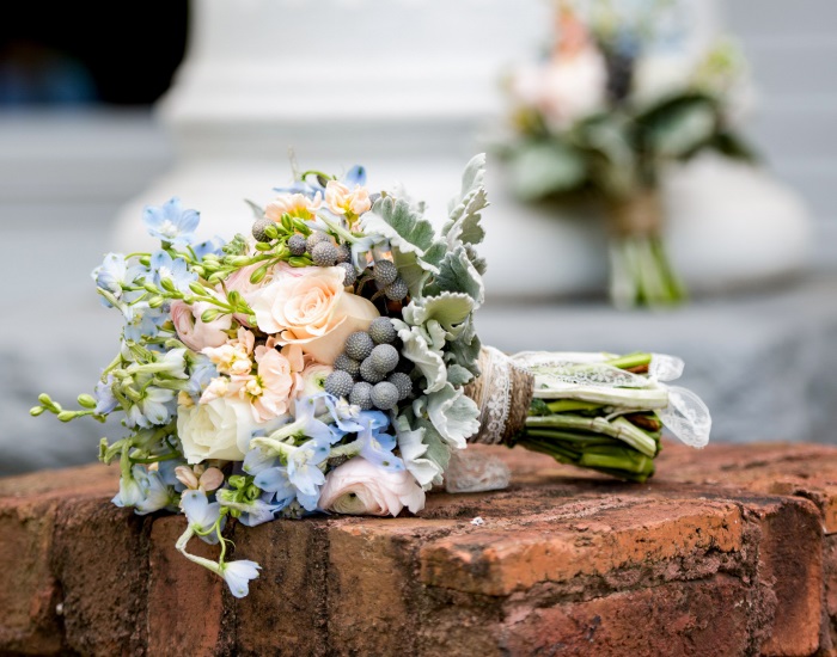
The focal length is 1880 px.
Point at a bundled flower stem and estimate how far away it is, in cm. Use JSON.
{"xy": [599, 428], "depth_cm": 98.6}
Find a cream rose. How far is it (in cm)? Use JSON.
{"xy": [312, 311], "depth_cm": 88.4}
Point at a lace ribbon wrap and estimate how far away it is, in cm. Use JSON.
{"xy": [580, 382], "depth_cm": 98.8}
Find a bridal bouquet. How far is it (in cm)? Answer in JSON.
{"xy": [337, 366], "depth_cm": 89.5}
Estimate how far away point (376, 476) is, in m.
0.89
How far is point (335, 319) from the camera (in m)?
0.89
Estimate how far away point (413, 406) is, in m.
0.90
